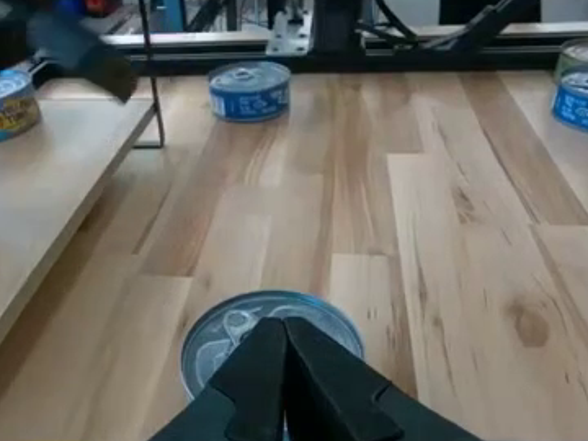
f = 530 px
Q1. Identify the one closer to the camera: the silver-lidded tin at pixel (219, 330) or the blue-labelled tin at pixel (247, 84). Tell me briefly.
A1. That's the silver-lidded tin.

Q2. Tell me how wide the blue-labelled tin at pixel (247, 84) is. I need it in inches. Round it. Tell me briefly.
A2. 3 inches, roughly.

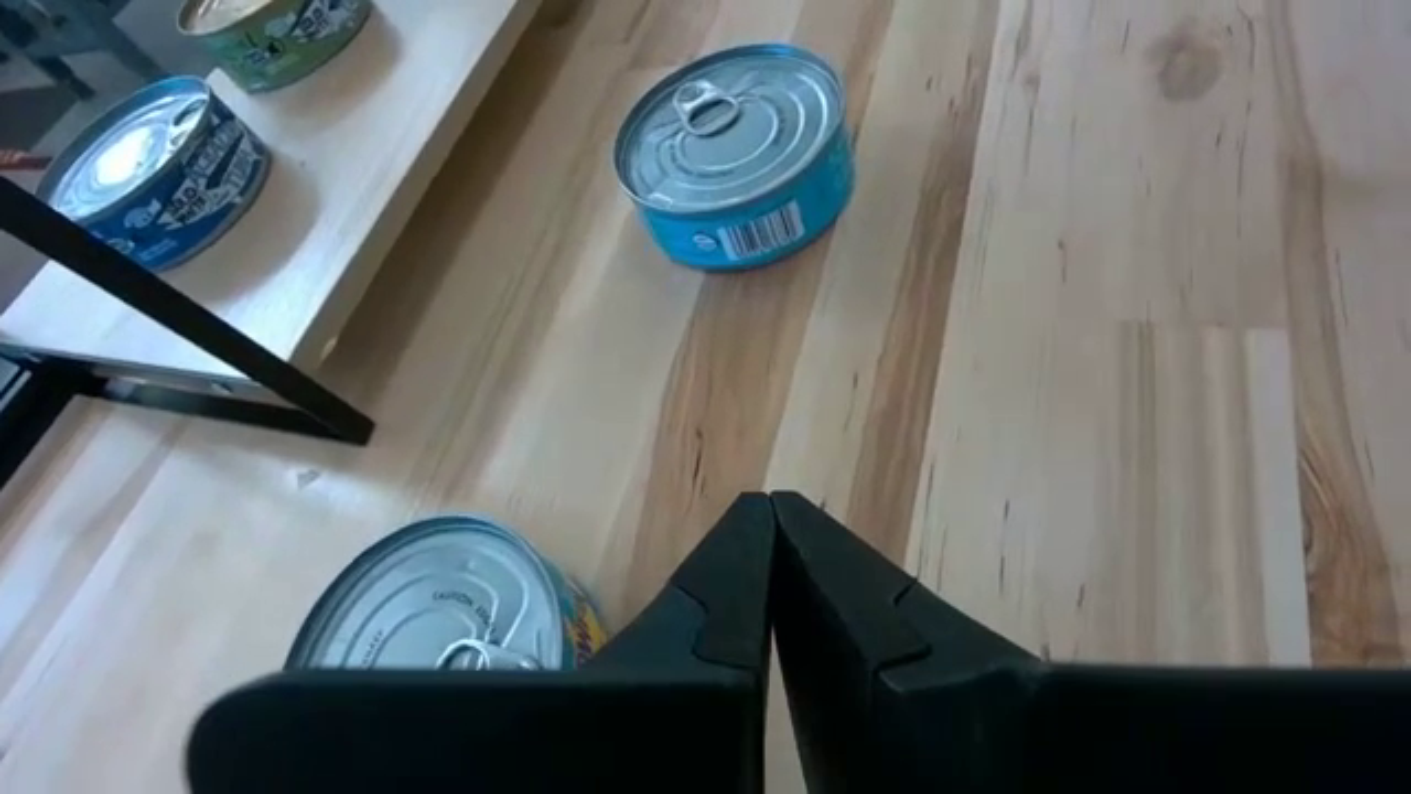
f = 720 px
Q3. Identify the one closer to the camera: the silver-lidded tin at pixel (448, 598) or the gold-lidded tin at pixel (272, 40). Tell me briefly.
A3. That's the silver-lidded tin.

